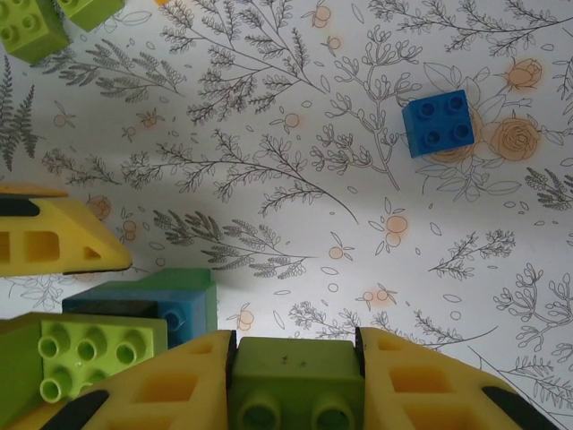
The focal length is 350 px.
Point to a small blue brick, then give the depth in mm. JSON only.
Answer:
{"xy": [438, 122], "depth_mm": 198}

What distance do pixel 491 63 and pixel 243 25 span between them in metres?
0.157

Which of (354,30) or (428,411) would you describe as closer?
(428,411)

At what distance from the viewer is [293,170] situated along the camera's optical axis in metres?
0.226

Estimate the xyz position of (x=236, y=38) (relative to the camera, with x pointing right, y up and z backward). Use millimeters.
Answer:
(-34, 114, -225)

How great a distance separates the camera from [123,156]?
235mm

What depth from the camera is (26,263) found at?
115 mm

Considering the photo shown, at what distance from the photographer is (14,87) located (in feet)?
0.787

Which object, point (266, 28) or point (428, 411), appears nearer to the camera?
point (428, 411)

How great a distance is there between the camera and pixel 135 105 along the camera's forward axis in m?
0.233

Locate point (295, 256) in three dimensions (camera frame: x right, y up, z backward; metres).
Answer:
(0.004, -0.027, -0.229)

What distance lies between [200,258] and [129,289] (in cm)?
7.4

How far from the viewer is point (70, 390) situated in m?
0.130

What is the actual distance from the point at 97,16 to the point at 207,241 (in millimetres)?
163

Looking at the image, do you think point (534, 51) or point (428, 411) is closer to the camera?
point (428, 411)

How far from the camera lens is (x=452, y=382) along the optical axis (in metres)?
0.069

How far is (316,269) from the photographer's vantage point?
228 mm

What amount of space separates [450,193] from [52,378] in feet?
0.727
